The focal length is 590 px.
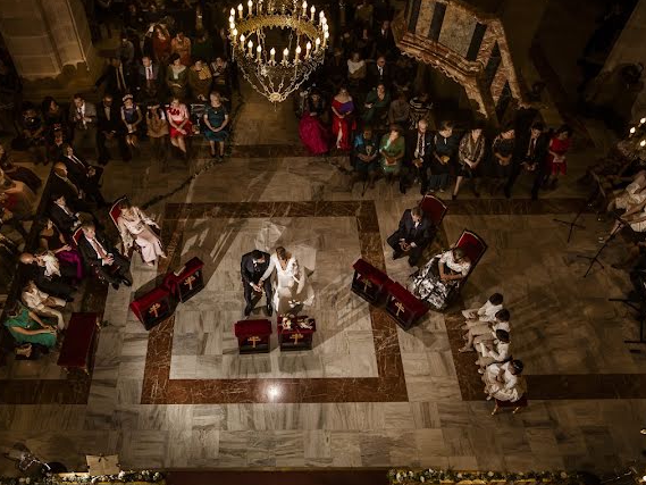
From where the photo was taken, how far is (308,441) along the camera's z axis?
7750mm

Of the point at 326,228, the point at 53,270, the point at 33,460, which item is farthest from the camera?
the point at 326,228

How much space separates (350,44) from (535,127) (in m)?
4.11

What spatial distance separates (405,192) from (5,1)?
27.3 ft

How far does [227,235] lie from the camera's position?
10.0 meters

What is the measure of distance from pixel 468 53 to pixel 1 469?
378 inches

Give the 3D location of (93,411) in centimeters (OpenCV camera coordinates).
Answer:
(-316, 234, 779)

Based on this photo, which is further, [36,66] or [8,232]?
[36,66]

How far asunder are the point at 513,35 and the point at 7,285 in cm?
1050

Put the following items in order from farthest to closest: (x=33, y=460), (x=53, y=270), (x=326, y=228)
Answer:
(x=326, y=228)
(x=53, y=270)
(x=33, y=460)

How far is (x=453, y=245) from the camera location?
9409 millimetres

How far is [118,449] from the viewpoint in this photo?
24.6ft

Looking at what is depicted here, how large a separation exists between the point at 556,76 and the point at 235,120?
23.5ft

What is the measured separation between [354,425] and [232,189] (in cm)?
496

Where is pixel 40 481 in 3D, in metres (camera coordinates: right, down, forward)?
(-3.28, 2.77, 6.50)

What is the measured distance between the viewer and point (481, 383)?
8469mm

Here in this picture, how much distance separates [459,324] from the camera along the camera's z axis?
909 cm

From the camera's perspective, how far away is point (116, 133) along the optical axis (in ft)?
35.1

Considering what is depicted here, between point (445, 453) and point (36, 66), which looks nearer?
point (445, 453)

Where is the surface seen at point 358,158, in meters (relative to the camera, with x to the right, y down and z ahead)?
(0.60, -1.48, 10.40)

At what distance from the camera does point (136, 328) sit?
8675mm

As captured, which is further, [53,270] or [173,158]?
[173,158]

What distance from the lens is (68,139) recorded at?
33.8 feet
